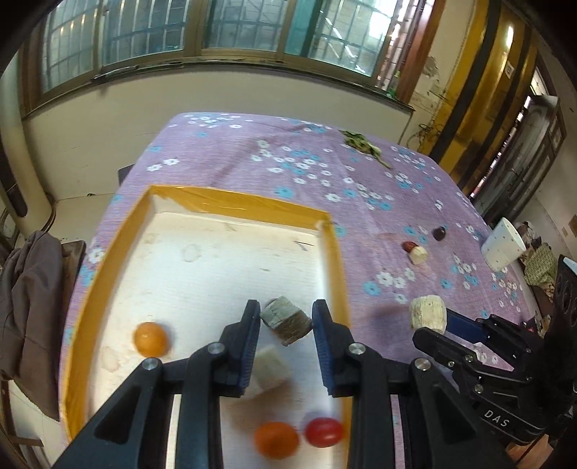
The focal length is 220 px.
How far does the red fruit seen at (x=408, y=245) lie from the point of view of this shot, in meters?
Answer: Roughly 0.305 m
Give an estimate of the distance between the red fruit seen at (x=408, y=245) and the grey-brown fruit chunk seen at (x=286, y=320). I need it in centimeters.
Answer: Roughly 27.8 cm
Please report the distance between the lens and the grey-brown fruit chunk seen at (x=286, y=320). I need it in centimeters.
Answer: Roughly 10.5 cm
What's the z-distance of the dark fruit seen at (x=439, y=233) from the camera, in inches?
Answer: Roughly 13.6 in
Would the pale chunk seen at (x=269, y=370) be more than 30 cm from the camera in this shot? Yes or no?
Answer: No
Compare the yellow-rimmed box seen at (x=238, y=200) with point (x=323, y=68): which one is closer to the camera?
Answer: The yellow-rimmed box seen at (x=238, y=200)
